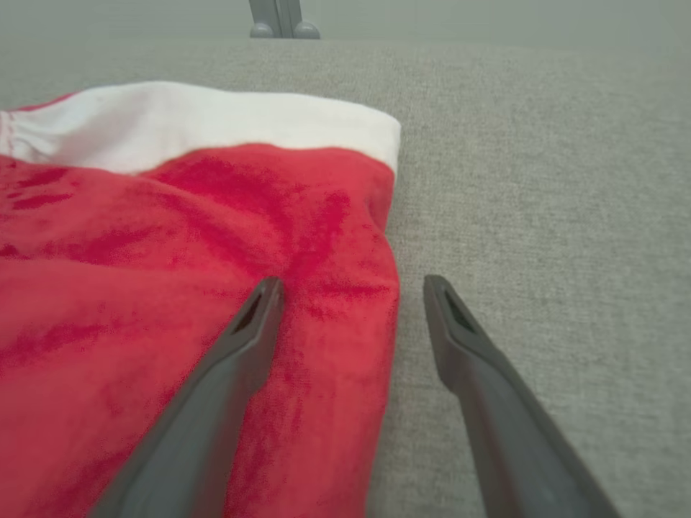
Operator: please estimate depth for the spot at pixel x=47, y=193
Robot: 0.116 meters
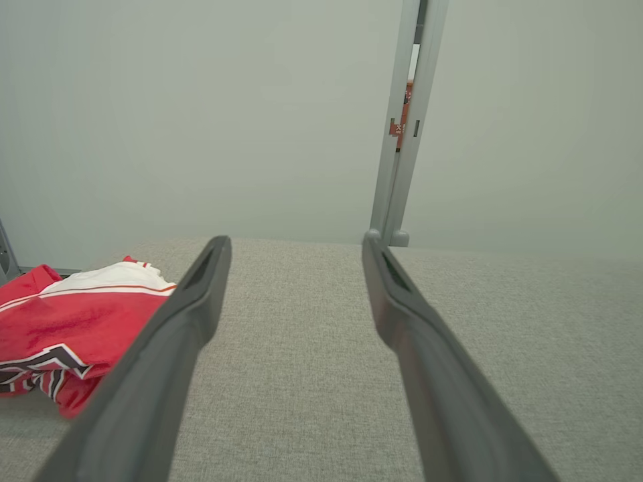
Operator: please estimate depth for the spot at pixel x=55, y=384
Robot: 0.197 meters
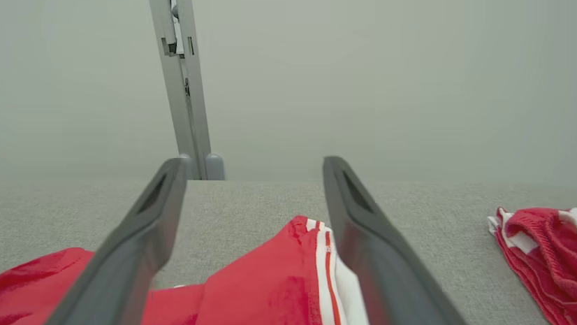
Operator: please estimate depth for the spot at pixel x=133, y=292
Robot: 0.070 meters
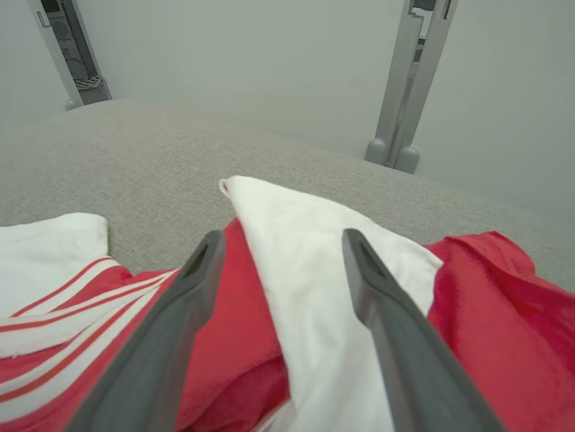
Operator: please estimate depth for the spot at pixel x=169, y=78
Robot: 0.837 meters
